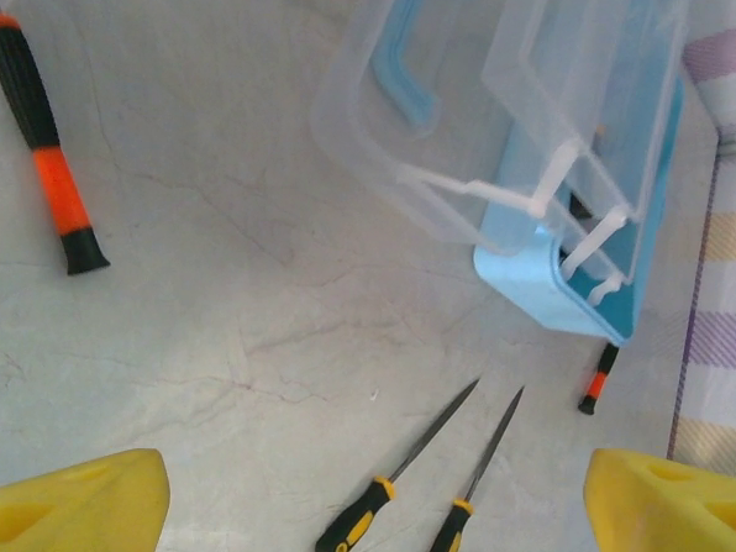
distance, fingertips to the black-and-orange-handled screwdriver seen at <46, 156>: 0.17 m
